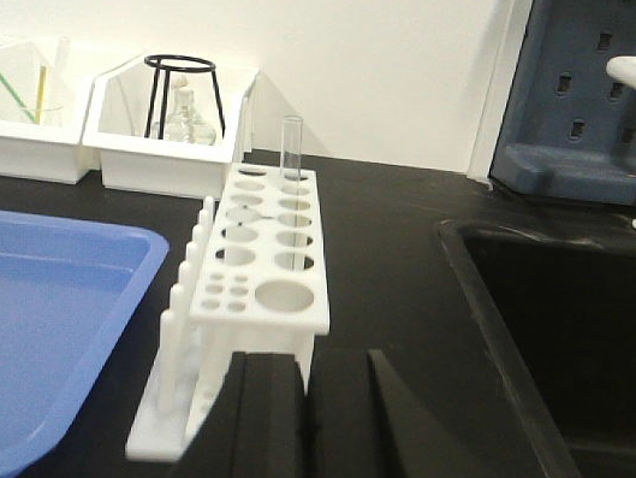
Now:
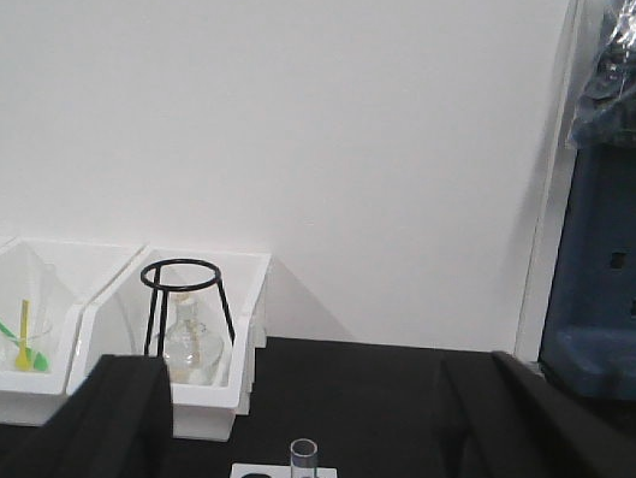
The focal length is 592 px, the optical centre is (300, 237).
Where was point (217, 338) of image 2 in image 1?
[210, 129]
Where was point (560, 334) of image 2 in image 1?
[509, 148]
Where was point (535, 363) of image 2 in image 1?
[485, 178]
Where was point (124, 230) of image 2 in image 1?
[124, 37]
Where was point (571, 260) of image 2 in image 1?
[524, 82]
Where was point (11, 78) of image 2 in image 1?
out of view
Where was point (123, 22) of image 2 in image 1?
out of view
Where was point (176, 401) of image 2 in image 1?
[178, 155]
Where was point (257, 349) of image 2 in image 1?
[244, 155]
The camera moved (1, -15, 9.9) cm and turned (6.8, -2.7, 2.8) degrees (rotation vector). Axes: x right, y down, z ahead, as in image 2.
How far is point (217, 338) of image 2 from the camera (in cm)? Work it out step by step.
Same point in image 1: (210, 129)
Lens distortion: small
With the camera's turn undone = (210, 129) rotated by (-6.8, 2.7, -2.8) degrees = (236, 205)
Shift in y = 205 - 338 = -133 px
Pixels from centre = 205 - 237 = -32 px
Depth = (focal length * move down - pixels from centre * move ahead) / shift = (592 * (-15) - (-32) * 9.9) / (-133) = (-8880 - (-316.8)) / (-133) = -8563.2 / (-133) = 64.4 cm
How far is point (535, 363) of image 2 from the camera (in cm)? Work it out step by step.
Same point in image 1: (485, 178)
Lens distortion: small
With the camera's turn undone = (485, 178) rotated by (-6.8, 2.7, -2.8) degrees = (514, 238)
Shift in y = 238 - 363 = -125 px
Pixels from centre = 238 - 237 = 1 px
Depth = (focal length * move down - pixels from centre * move ahead) / shift = (592 * (-15) - 1 * 9.9) / (-125) = (-8880 - 9.9) / (-125) = -8889.9 / (-125) = 71.1 cm
